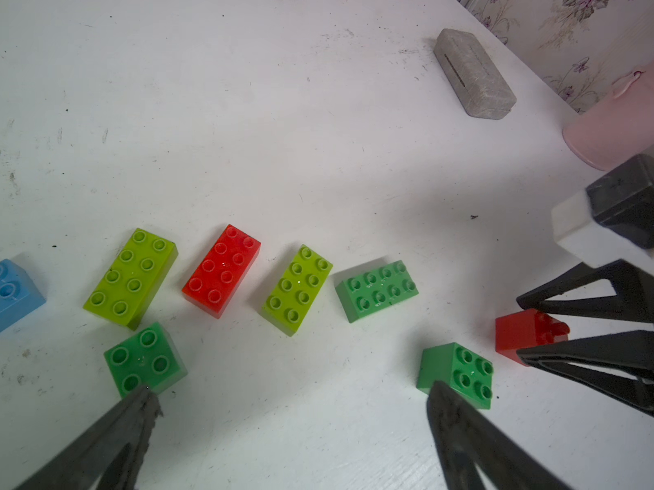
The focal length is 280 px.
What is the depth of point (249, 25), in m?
0.397
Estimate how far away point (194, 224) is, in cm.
24.5
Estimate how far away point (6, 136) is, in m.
0.244
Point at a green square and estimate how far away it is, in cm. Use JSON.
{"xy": [450, 364], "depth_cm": 20.0}
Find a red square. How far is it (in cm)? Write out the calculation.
Location: (211, 286)
Endpoints: (199, 306), (243, 233)
Apparent size = sqrt((243 - 199)^2 + (306 - 233)^2) = 85 px
True size ≈ 6.4 cm
Depth = focal length * true size / apparent size = 280 * 6.4 / 85 = 21.1 cm
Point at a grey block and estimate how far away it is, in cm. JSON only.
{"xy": [486, 96], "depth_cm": 39.2}
